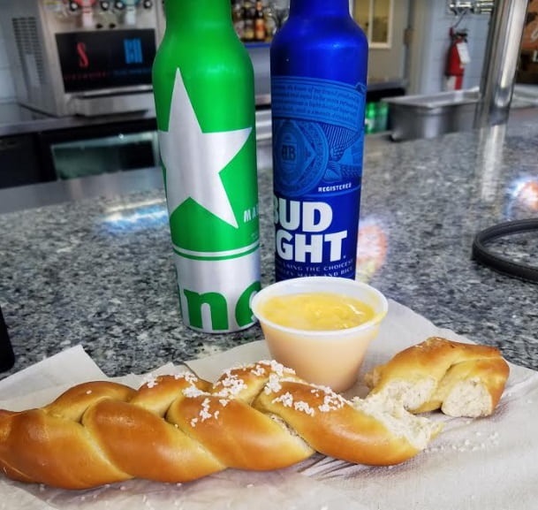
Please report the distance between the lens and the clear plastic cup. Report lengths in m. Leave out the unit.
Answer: 0.440
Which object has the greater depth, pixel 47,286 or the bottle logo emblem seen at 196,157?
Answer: pixel 47,286
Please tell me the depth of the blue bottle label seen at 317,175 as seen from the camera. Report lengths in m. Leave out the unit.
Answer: 0.485
